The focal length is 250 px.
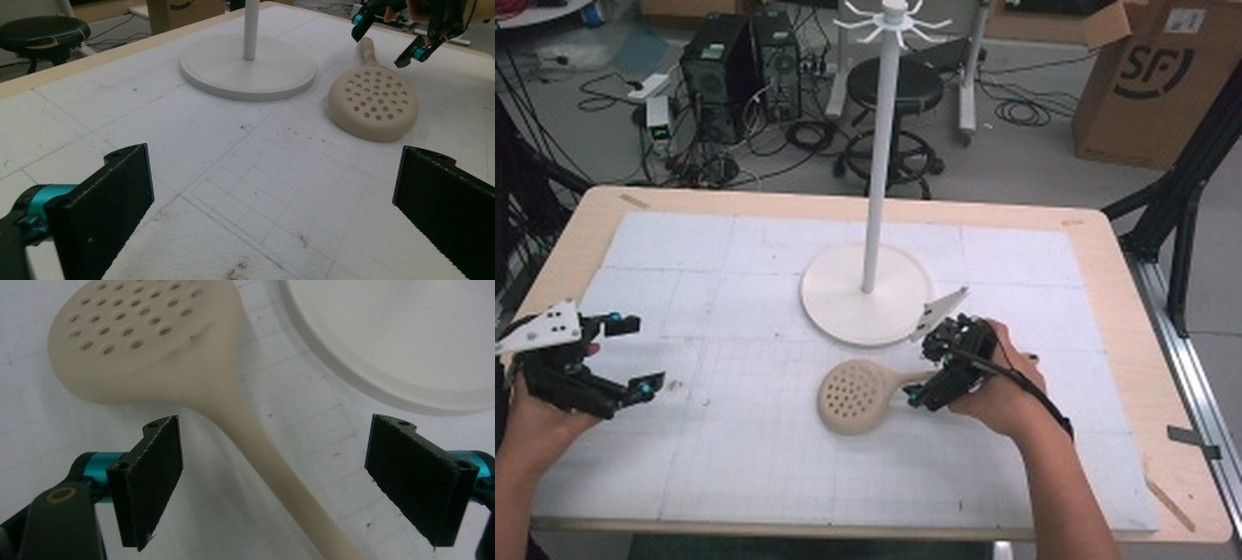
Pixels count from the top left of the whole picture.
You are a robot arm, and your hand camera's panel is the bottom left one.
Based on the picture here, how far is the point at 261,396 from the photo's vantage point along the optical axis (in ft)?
0.498

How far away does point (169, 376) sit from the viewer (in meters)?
0.104

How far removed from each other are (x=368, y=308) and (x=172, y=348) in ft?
0.417

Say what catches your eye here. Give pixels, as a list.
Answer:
- handle (275, 461)

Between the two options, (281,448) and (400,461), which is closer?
(400,461)

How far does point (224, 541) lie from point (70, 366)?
111mm

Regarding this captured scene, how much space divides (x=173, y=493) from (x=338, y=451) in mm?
96

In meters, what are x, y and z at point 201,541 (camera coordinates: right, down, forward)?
(-0.024, 0.064, 0.132)

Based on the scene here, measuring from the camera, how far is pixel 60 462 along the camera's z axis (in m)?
0.134

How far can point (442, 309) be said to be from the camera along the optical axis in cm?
16.2

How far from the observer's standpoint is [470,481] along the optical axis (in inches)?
2.52

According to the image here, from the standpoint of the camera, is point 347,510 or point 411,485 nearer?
point 411,485

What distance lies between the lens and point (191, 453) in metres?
0.141

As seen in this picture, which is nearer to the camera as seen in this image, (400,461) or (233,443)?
(400,461)

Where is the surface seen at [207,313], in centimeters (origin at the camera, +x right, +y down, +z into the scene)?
(-1.7, -4.6, 10.9)

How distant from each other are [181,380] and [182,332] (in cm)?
2.0

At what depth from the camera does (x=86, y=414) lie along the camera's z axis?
0.462 feet

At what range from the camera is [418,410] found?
0.506 ft
